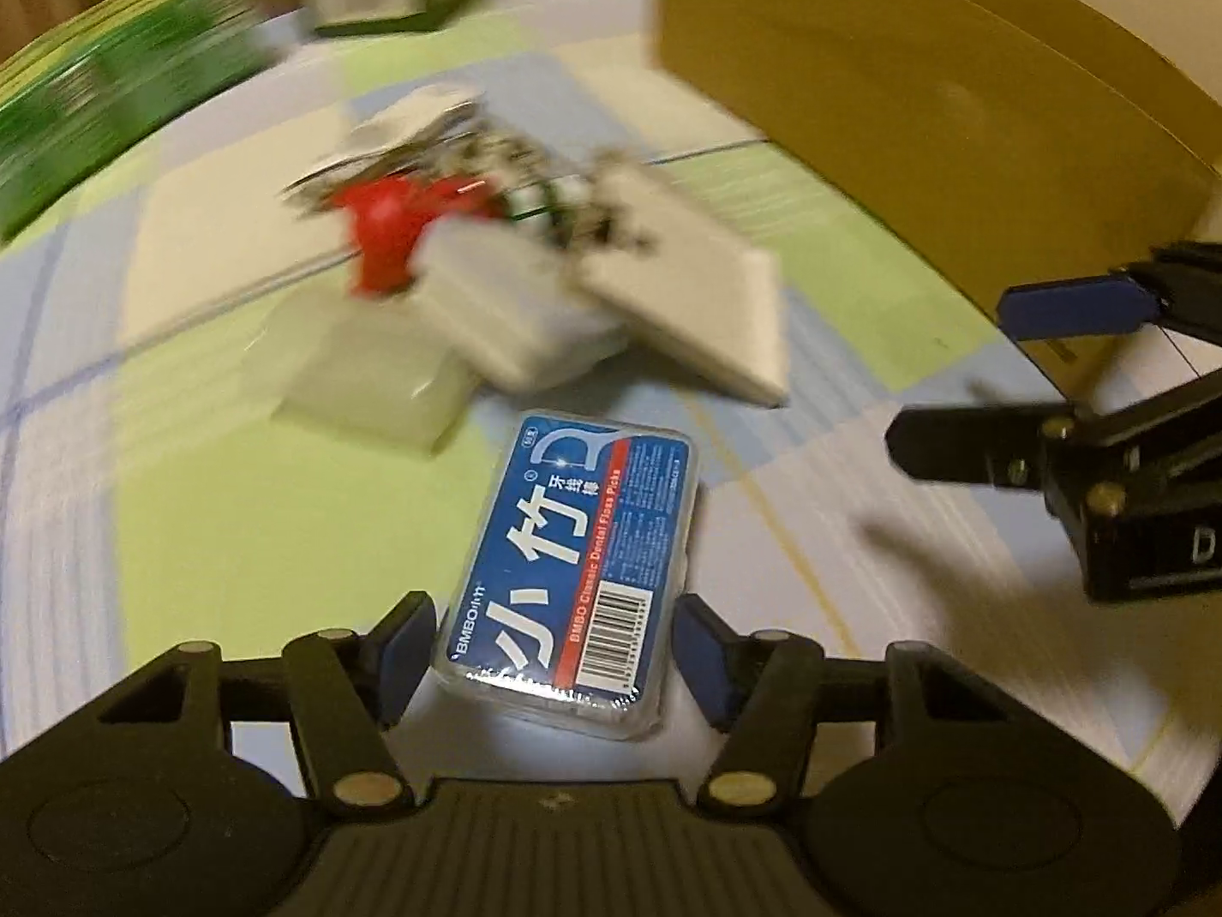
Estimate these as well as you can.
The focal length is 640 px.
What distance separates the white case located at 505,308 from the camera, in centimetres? 18.4 centimetres.
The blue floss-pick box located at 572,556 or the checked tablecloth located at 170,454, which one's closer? The blue floss-pick box.
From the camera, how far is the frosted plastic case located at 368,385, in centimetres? 21.8 centimetres.
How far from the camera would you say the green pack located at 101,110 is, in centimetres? 32.6 centimetres.
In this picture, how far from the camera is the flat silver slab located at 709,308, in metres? 0.218 metres.
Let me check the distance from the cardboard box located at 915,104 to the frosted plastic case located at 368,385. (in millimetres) 254 millimetres.
